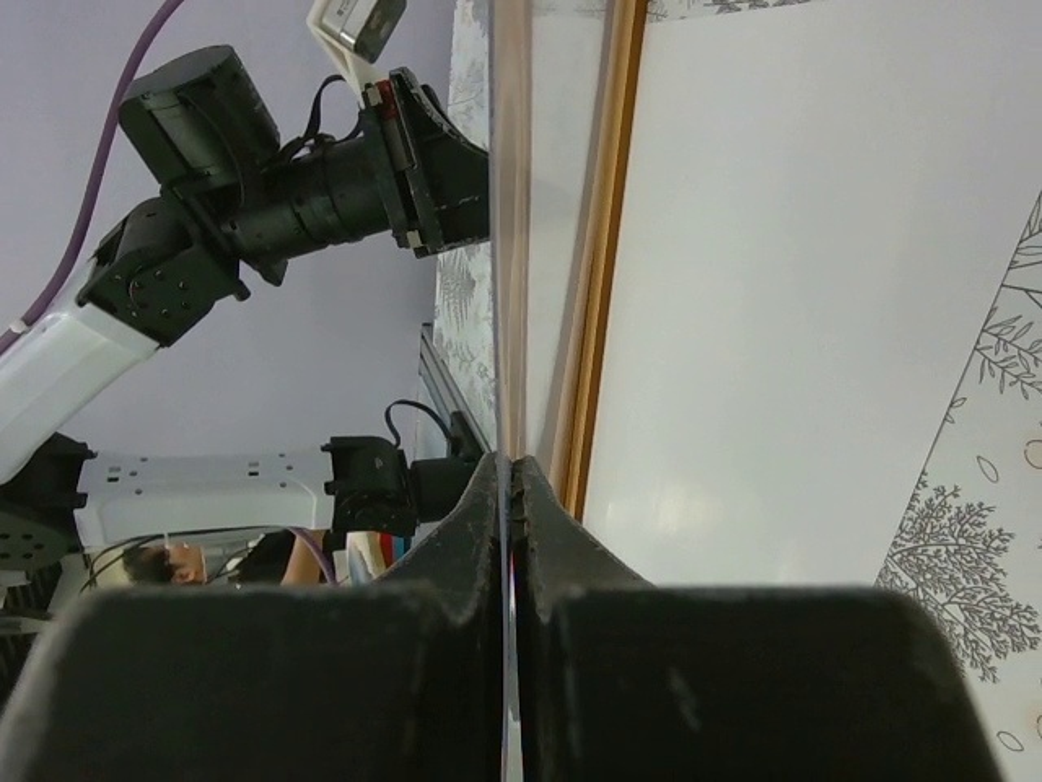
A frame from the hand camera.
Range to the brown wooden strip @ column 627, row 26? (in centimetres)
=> Around 33.0 cm.
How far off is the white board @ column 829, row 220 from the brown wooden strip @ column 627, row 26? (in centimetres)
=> Around 17.6 cm.
